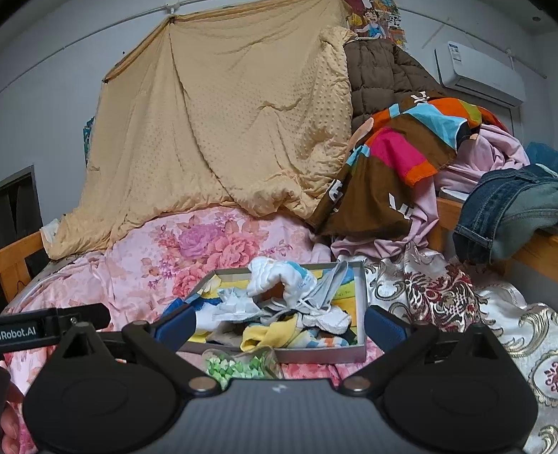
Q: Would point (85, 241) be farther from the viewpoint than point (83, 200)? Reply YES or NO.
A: NO
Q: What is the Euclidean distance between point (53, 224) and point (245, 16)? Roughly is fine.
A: 49 inches
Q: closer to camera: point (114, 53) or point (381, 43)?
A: Point (381, 43)
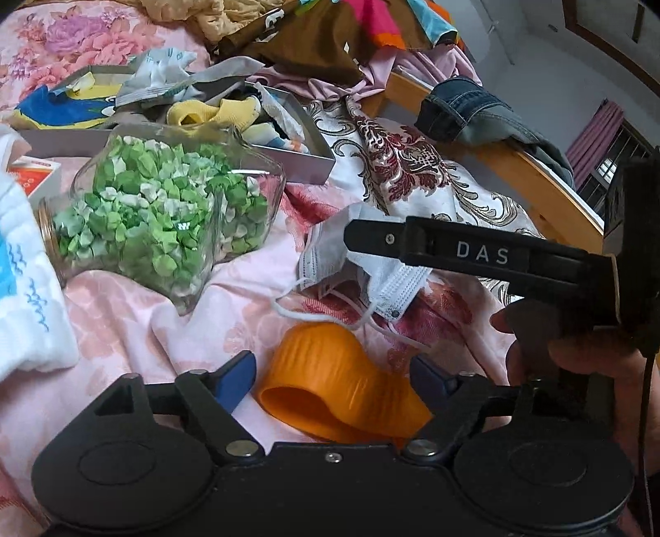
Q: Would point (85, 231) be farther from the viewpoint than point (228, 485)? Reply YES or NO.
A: YES
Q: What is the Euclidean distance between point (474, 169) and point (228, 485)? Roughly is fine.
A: 19 inches
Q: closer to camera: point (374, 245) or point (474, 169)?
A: Point (374, 245)
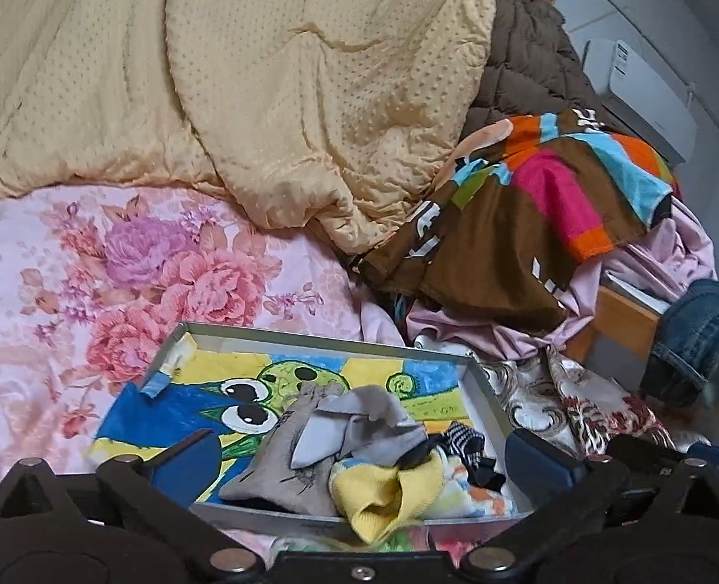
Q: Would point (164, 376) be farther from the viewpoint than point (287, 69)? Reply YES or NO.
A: NO
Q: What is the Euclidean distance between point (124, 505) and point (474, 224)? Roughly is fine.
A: 22 inches
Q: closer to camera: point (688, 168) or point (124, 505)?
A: Point (124, 505)
